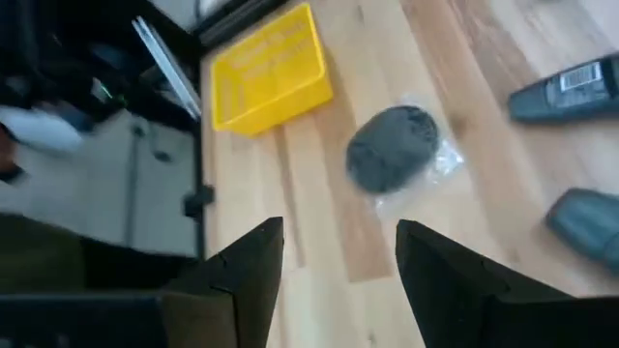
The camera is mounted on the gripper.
more distant: the point at (462, 130) or the point at (127, 36): The point at (127, 36)
the point at (181, 224) depth value: 1.76 metres
camera depth of the point at (103, 193): 2.28 metres
camera range to the point at (147, 154): 2.14 metres
sensor-to-point at (86, 169) distance: 2.52 metres
measured depth of the point at (214, 238): 0.41 metres
